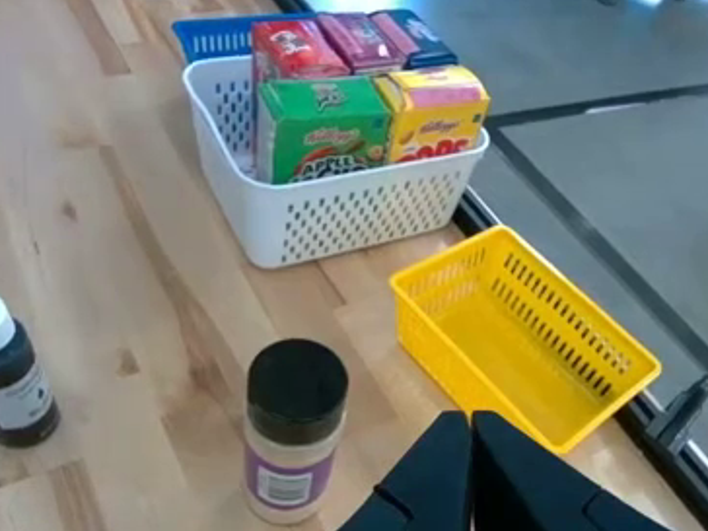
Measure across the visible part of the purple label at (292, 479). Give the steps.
Real size ≈ 4.0 cm
Opposite edges: (245, 477), (325, 482)
Apparent size = sqrt((325 - 245)^2 + (482 - 477)^2) = 80 px
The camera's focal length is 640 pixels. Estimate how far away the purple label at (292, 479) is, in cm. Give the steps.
Distance = focal length * real size / apparent size = 640 * 4.0 / 80 = 32.0 cm
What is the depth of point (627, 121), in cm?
242.1
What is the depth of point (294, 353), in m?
0.287
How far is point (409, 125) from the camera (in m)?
0.411
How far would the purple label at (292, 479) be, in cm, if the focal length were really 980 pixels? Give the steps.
Distance = focal length * real size / apparent size = 980 * 4.0 / 80 = 49.0 cm
